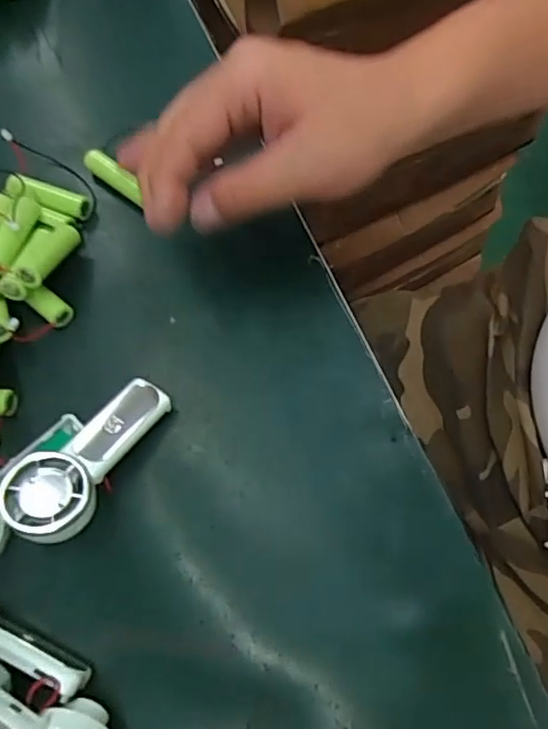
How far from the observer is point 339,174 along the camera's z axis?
0.292 metres

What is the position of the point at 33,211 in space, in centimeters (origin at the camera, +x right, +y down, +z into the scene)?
(-14.0, -9.0, 37.5)

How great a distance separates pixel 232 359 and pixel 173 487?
0.259 feet

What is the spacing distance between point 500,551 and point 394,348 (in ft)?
0.569

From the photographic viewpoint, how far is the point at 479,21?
30.7cm

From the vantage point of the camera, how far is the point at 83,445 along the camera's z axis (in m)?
0.307

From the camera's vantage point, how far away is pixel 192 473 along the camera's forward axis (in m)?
0.324

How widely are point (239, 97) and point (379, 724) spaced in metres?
0.294

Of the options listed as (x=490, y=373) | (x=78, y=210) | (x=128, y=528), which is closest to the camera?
(x=128, y=528)

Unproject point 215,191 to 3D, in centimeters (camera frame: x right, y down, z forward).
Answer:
(-2.8, -8.5, 30.3)

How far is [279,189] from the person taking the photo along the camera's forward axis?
0.295 meters

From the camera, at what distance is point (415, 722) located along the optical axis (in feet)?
0.877

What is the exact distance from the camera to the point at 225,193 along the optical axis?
30.1 cm

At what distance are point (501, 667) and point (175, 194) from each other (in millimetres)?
274

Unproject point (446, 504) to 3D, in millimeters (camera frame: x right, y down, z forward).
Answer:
(91, 74, 305)

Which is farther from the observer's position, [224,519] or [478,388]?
[478,388]

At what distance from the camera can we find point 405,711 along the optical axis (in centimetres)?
27.0

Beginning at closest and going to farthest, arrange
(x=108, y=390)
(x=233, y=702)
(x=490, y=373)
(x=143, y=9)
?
1. (x=233, y=702)
2. (x=108, y=390)
3. (x=490, y=373)
4. (x=143, y=9)

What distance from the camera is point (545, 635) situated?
40.6 centimetres

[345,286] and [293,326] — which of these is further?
[345,286]

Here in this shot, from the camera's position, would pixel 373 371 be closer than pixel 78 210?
Yes

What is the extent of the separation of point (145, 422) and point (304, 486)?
8.9 cm

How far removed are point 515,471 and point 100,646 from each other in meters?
0.284
